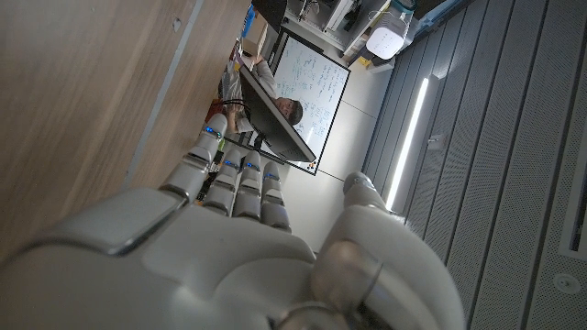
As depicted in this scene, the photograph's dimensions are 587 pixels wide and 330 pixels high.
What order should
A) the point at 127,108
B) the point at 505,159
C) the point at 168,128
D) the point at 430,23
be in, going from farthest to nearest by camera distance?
the point at 430,23 > the point at 505,159 > the point at 168,128 > the point at 127,108

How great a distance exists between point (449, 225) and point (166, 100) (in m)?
1.785

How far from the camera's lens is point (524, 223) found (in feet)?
3.512

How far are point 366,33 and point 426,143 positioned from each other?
1163 mm

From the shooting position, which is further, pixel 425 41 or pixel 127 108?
pixel 425 41

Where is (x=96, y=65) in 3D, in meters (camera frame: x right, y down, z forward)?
(-0.157, -0.078, 0.165)

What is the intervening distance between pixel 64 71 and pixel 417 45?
120.74 inches

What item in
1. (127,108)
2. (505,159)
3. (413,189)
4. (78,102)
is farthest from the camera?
(413,189)

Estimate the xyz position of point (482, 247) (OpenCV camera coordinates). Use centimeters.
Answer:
(114.5, 42.7, 120.6)

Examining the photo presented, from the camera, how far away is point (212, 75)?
18.29 inches

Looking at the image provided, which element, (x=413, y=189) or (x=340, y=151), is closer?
(x=413, y=189)

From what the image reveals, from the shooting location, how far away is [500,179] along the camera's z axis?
123.0 centimetres

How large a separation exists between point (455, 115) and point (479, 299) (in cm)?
122.1

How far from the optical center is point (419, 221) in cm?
166.6

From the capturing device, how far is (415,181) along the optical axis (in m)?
1.832

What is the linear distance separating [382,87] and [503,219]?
6.267ft

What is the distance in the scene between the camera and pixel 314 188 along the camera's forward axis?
8.422 feet

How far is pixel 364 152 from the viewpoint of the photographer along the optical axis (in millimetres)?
2639

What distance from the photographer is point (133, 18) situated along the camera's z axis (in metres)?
0.185

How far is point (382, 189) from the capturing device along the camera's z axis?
7.107ft

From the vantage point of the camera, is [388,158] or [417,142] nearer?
[417,142]

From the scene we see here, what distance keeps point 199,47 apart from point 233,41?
0.758ft

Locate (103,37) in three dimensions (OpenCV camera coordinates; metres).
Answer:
(-0.149, -0.098, 0.163)
